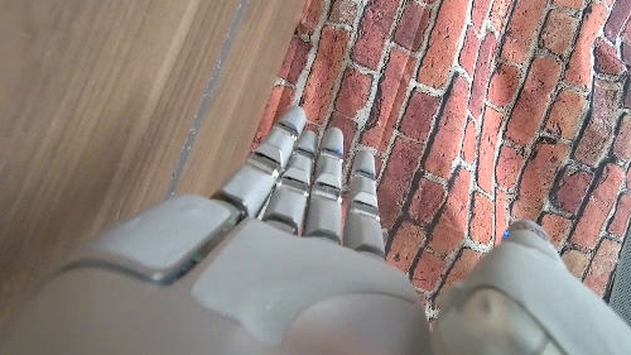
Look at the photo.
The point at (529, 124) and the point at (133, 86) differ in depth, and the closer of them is the point at (133, 86).
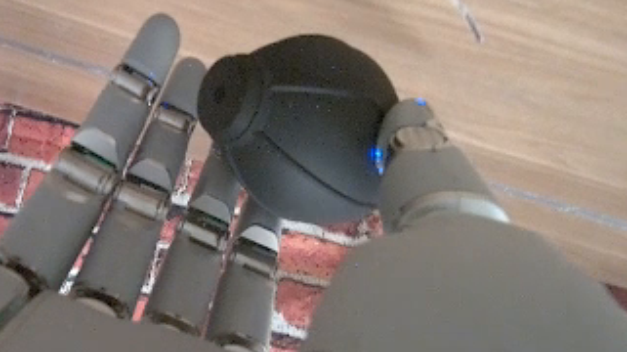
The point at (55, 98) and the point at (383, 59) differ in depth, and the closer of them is the point at (383, 59).
